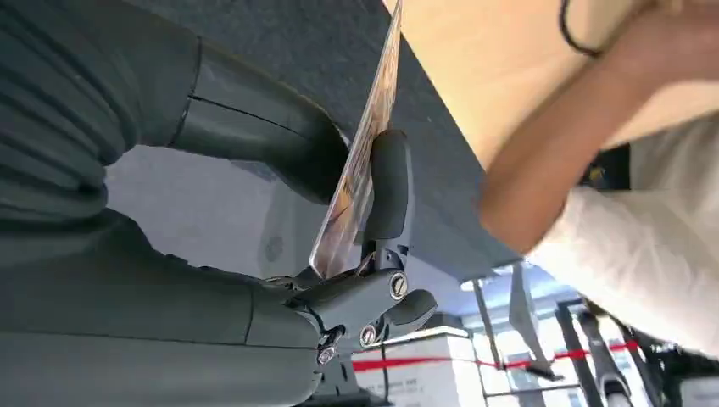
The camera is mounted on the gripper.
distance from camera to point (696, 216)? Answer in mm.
493 millimeters
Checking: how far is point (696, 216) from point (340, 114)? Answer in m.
1.190 meters
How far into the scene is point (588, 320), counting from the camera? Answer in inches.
66.4 inches
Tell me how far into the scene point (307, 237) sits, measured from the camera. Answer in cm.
123.9 centimeters
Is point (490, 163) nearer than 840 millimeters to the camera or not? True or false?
True
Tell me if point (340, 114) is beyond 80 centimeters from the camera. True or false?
True
